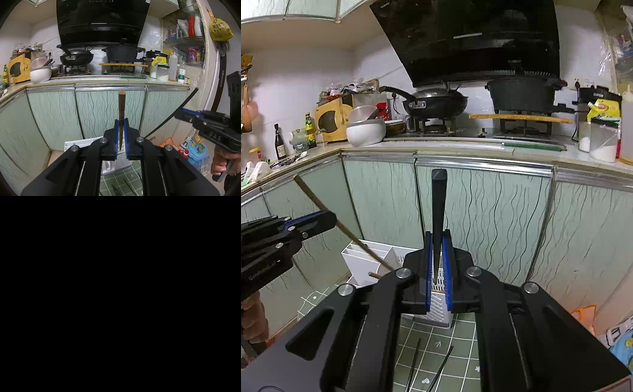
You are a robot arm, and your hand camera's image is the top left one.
Measured in 3D, the distance from point <181, 34> to the pale green cabinet doors at <52, 114> is 138.0 cm.
The estimated depth of the kitchen counter at <105, 78> from the camera is 55.3 cm.
The black pot at <122, 52> appears at a camera distance of 68.0 cm.
